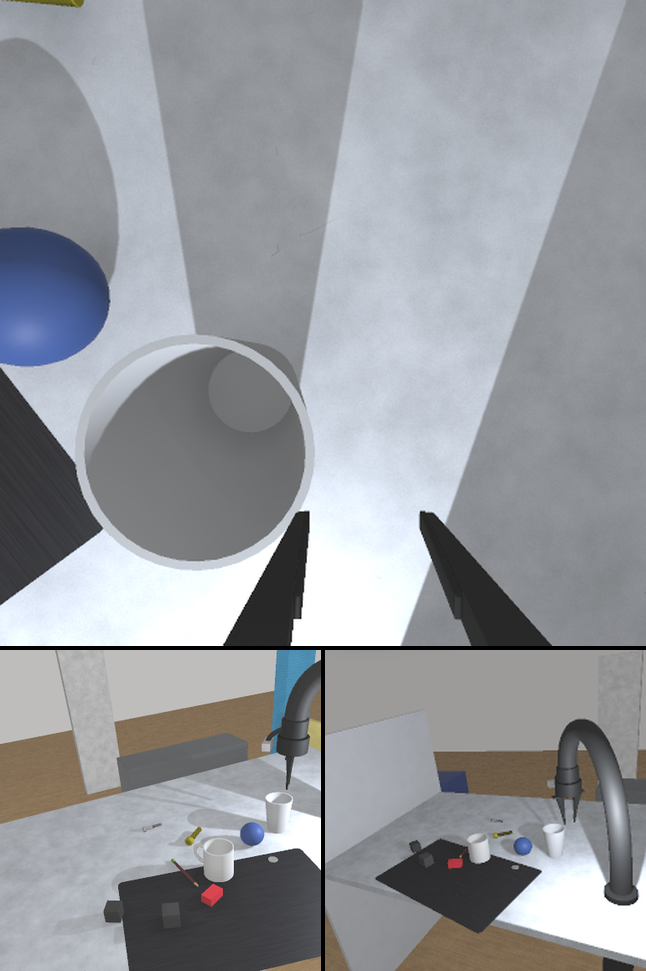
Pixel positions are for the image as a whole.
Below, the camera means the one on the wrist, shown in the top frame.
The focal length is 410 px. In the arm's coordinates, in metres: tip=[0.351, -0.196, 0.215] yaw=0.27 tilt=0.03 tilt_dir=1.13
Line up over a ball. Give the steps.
Ball: at (23, 297)
Going straight down, the gripper lands at: (343, 414)
Error right in the image ≈ -0.136 m
Error up in the image ≈ 0.066 m
Image right, in the arm's axes = (cos(yaw), sin(yaw)) = (cos(0.27), sin(0.27)) = (0.964, 0.267)
Image up, in the arm's axes = (-sin(yaw), cos(yaw)) = (-0.267, 0.964)
Move = error right · image right + error up · image up = -0.136 · (0.964, 0.267) + 0.066 · (-0.267, 0.964) = (-0.149, 0.027) m
Target = tip + move = (0.351, -0.196) + (-0.149, 0.027) = (0.202, -0.169) m
Length of the move = √((-0.149)² + 0.027²) = 0.151 m
Already lined up (within 0.02 m)? 0.151 ≥ 0.02, so no
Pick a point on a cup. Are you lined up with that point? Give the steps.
Cup: at (195, 451)
Going straight down, the gripper lands at: (343, 414)
Error right in the image ≈ -0.072 m
Error up in the image ≈ -0.006 m
Image right, in the arm's axes = (cos(yaw), sin(yaw)) = (cos(0.27), sin(0.27)) = (0.964, 0.267)
Image up, in the arm's axes = (-sin(yaw), cos(yaw)) = (-0.267, 0.964)
Move = error right · image right + error up · image up = -0.072 · (0.964, 0.267) + (-0.006) · (-0.267, 0.964) = (-0.068, -0.025) m
Target = tip + move = (0.351, -0.196) + (-0.068, -0.025) = (0.283, -0.221) m
Length of the move = √((-0.068)² + (-0.025)²) = 0.072 m
Lined up (within 0.02 m)? 0.072 ≥ 0.02, so no
